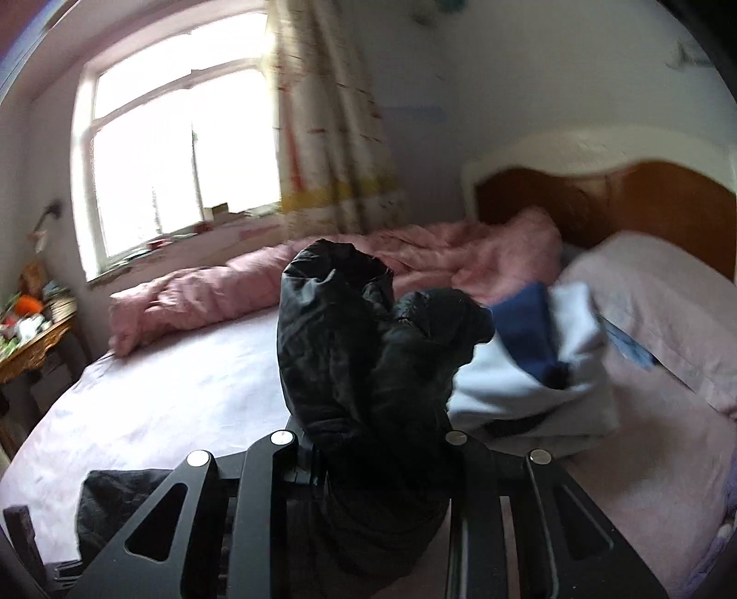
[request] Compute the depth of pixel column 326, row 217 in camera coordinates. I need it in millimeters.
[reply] ~1164 millimeters.
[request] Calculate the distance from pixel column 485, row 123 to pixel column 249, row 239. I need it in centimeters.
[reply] ~128.7 centimeters.
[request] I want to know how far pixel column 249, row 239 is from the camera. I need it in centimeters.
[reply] ~123.3 centimeters.
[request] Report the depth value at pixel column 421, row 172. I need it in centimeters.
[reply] ~133.3 centimeters.
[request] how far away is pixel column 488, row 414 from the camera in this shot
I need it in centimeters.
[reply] ~24.7 centimeters.
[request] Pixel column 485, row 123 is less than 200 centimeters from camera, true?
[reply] Yep.
